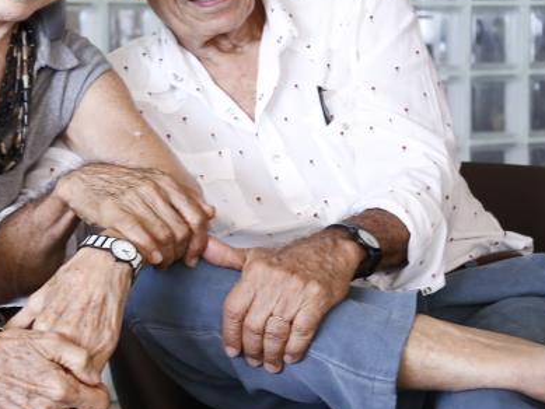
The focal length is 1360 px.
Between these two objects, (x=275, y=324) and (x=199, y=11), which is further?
(x=199, y=11)

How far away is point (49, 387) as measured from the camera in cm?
138

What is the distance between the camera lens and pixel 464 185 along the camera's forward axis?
2063 millimetres

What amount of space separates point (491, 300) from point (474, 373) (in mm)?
343

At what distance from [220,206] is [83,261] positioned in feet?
1.56

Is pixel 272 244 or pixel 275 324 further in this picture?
pixel 272 244

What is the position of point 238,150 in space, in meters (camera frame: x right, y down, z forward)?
(-0.05, -0.08, 2.02)

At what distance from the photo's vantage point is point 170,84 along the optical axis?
2.05 m

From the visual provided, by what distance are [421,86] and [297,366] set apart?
1.97 ft

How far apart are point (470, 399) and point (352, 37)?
723mm

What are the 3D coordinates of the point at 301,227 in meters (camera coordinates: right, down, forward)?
(0.04, 0.03, 1.98)

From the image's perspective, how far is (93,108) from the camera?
1.83 meters

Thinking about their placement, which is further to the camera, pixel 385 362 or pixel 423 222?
pixel 423 222

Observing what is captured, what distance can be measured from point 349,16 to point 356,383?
72cm

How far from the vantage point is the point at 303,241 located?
169 centimetres

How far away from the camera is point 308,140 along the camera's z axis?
203 centimetres

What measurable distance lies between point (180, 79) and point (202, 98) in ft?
0.15

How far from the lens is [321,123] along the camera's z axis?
2035mm

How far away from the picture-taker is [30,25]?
1.81 meters

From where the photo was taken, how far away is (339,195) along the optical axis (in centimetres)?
200

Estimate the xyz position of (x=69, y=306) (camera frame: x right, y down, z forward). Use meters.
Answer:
(-0.22, 0.11, 1.47)
